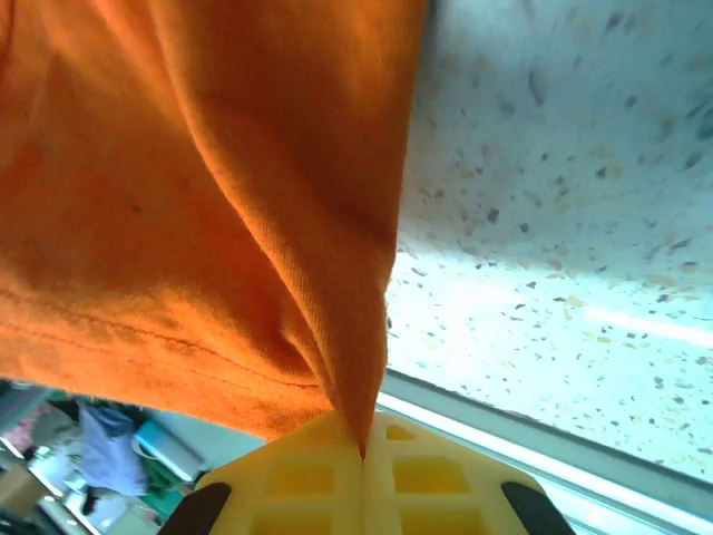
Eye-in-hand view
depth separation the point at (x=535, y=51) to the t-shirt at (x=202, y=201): 5.2 centimetres
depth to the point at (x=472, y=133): 8.8 centimetres
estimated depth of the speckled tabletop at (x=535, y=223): 9.4 centimetres
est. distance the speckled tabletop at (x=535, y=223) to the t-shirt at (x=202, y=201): 8.9 centimetres
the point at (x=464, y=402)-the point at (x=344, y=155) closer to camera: the point at (x=344, y=155)
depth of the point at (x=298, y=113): 9.1 centimetres
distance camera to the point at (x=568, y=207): 8.8 centimetres
